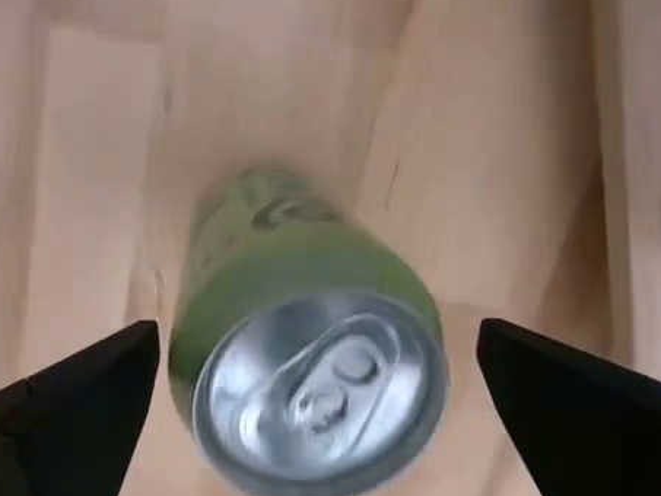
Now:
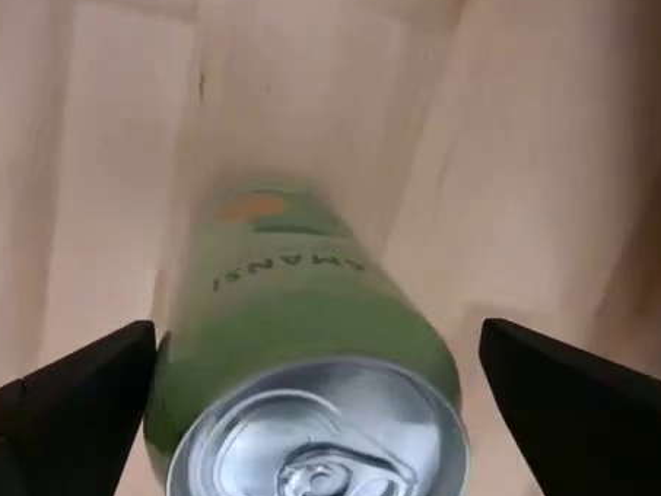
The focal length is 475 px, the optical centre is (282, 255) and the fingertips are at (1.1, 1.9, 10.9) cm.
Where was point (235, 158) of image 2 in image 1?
[206, 156]
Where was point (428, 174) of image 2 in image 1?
[382, 175]
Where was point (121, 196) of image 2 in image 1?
[97, 198]
